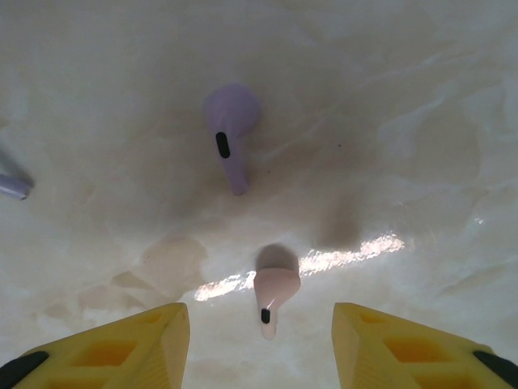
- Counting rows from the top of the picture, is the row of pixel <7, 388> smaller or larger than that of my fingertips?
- The row number is larger for pixel <7, 388>.
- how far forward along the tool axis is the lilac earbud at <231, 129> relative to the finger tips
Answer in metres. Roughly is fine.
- About 0.02 metres along the axis.
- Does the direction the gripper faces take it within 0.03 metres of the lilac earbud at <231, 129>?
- No.
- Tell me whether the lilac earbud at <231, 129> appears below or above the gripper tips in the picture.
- In the picture, the lilac earbud at <231, 129> is above the gripper tips.
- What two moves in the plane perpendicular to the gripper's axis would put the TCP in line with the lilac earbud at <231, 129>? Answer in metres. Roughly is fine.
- It's 0.01 metres to the left and 0.05 metres up in the gripper's frame.
